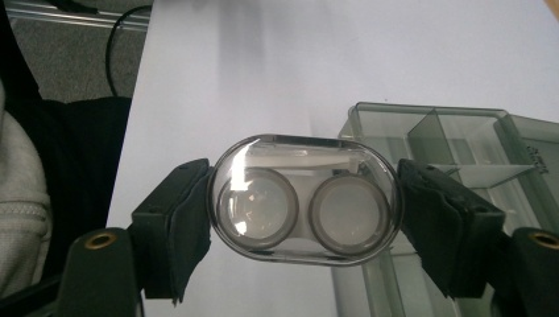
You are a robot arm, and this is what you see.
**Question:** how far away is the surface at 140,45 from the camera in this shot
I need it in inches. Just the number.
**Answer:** 41.0

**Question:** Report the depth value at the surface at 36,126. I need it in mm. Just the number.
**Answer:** 273

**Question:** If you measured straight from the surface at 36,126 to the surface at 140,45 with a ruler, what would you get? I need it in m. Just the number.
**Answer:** 0.899

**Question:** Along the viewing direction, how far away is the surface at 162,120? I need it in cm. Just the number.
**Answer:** 21.6

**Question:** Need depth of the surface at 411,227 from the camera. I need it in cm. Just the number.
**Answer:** 8.7

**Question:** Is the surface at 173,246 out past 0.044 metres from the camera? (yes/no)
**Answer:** yes

